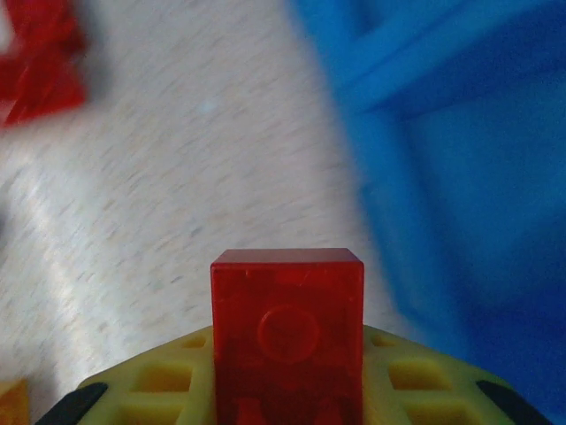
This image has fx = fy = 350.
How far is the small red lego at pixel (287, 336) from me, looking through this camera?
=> 2.7 in
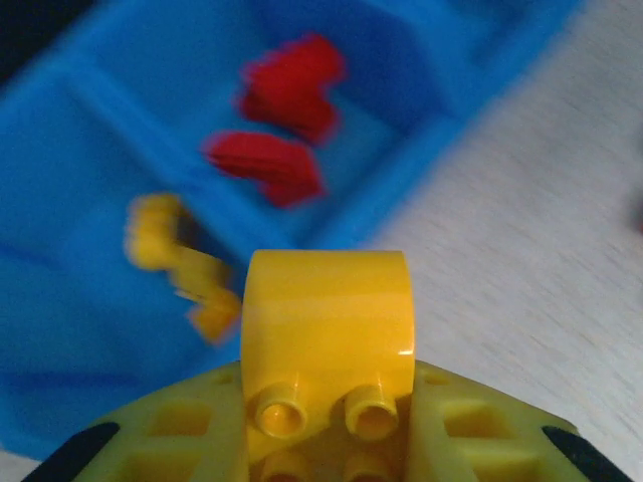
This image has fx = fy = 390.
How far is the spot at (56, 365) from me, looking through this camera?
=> 9.3 in
